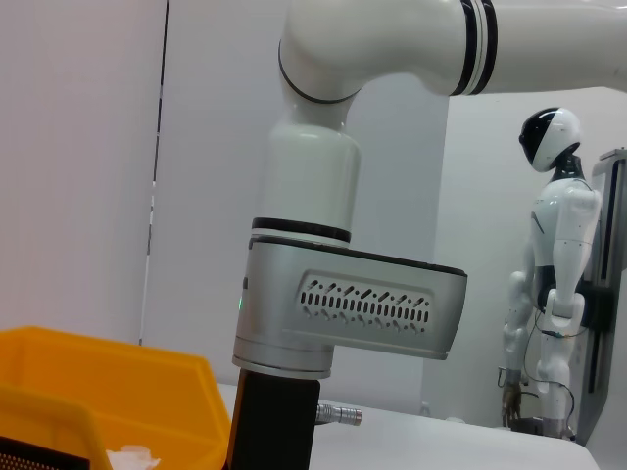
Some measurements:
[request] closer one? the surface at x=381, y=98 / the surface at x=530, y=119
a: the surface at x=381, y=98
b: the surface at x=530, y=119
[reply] a
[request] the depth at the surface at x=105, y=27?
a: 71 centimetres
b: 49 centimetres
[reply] a
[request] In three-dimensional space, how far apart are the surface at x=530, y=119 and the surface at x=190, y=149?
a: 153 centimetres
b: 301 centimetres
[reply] a
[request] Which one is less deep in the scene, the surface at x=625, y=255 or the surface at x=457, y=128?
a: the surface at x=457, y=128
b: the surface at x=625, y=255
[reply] b
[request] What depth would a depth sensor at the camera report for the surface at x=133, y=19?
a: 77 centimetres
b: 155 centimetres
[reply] a
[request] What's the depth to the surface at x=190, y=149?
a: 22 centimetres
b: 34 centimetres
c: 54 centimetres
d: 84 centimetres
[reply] d
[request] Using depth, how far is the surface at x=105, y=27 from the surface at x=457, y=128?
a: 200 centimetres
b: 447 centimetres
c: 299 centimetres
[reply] a
